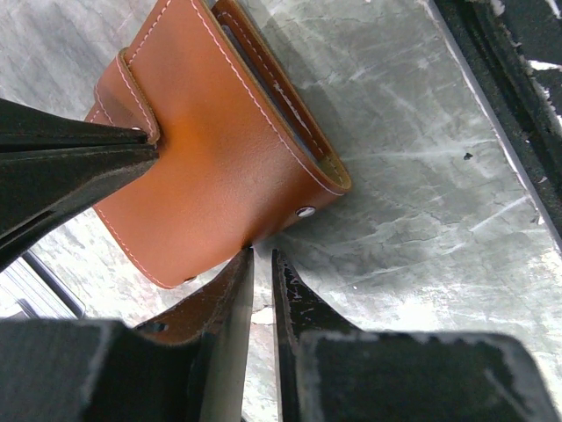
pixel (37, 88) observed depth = 7.1 inches.
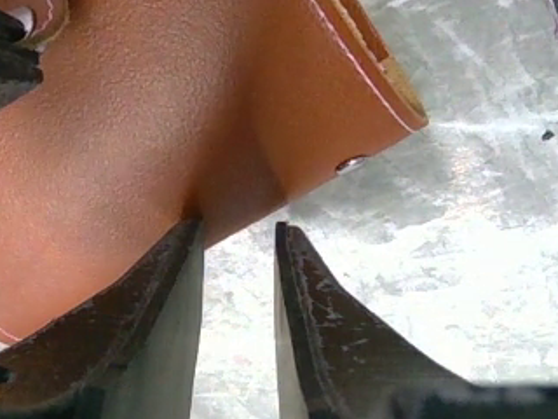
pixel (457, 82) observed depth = 5.5 inches.
